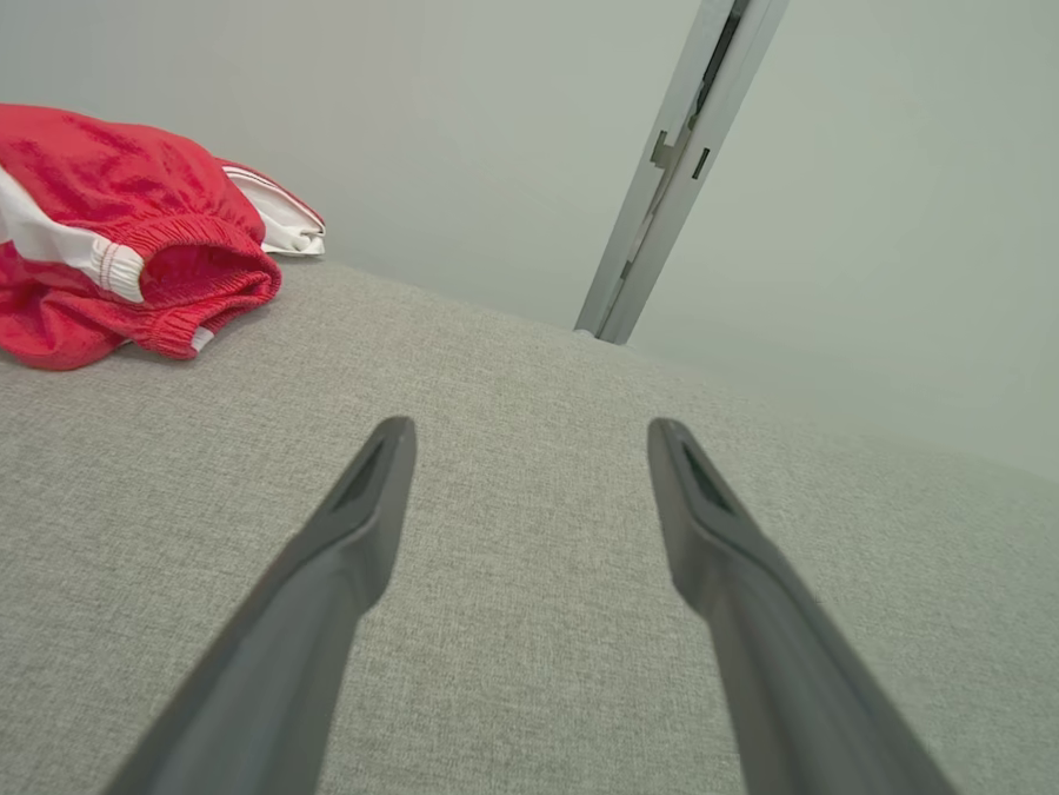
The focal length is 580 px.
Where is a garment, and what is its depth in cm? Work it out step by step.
Location: (51, 213)
Opposite edges: (35, 108), (44, 367)
Size in the image = √((44 − 35)² + (367 − 108)²) = 259 px
Actual size ≈ 11.4 cm
Distance = focal length × actual size ÷ size in the image = 580 × 11.4 ÷ 259 = 25.5 cm
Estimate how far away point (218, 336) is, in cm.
30.7
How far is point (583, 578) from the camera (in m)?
0.243
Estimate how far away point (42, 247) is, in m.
0.240
